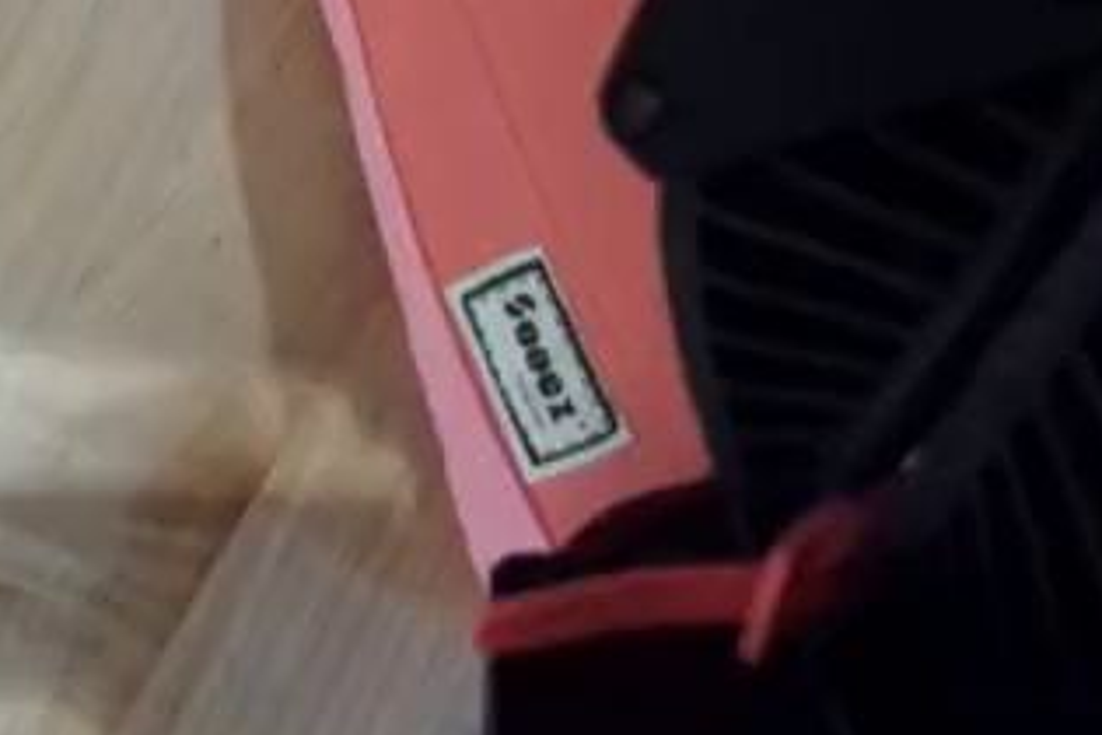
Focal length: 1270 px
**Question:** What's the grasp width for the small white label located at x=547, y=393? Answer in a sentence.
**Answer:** A grasp on the small white label located at x=547, y=393 requires a jaw opening of about 1.5 centimetres.

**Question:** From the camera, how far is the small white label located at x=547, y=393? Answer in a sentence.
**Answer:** The small white label located at x=547, y=393 has a depth from the camera of 17.8 centimetres.

